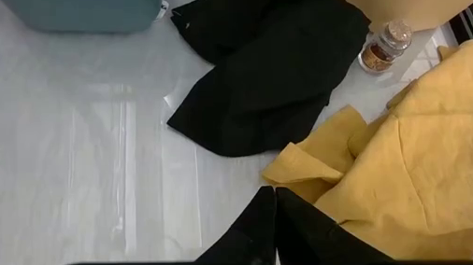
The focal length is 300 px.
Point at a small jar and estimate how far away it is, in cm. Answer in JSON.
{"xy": [387, 45], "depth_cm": 34.5}
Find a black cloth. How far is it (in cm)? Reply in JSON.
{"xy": [279, 33], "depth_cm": 31.7}
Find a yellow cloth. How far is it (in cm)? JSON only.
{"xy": [408, 194], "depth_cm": 27.5}
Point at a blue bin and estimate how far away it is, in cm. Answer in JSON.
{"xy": [67, 5], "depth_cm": 28.4}
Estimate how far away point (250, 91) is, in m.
0.307
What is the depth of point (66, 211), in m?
0.268
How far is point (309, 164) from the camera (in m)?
0.272
